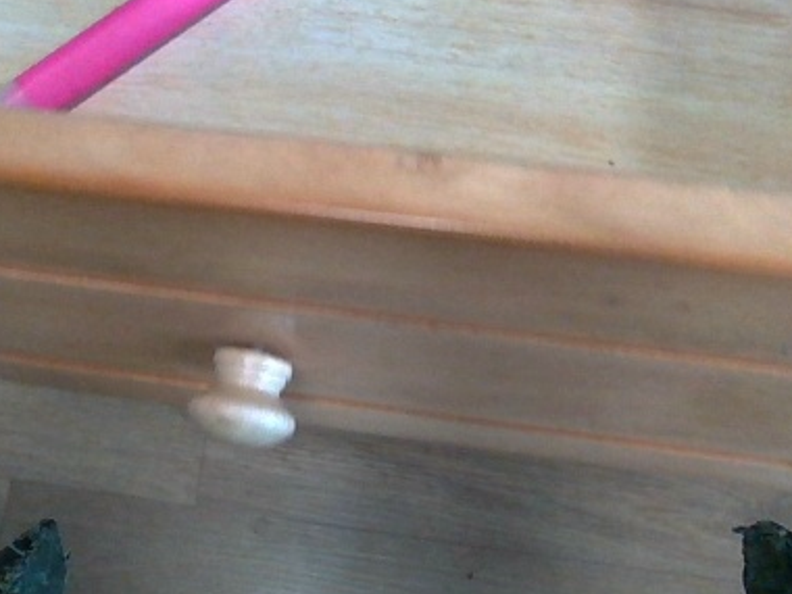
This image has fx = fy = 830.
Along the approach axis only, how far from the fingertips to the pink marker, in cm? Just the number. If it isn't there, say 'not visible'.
20.3
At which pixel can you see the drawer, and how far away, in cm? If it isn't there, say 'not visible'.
(530, 372), 17.7cm
